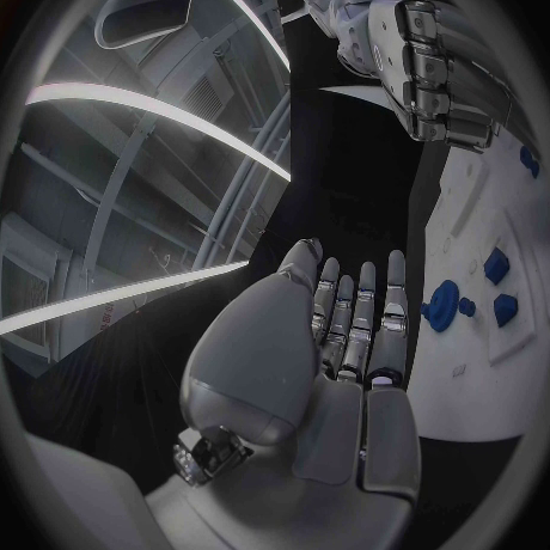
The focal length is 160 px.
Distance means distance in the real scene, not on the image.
dist point (x=360, y=145) to point (x=338, y=99) - 12.3 inches
greater camera distance (point (x=338, y=99), point (x=385, y=114)) - point (x=338, y=99)
point (x=360, y=145) camera distance - 38.1 inches
lens-to-point (x=285, y=236) distance - 58.3 inches
depth difference (point (x=156, y=268) farther than point (x=335, y=158)) - 38.3 inches
range to point (x=328, y=238) - 50.9 inches
Euclidean point (x=385, y=114)–point (x=328, y=238) - 34.4 inches
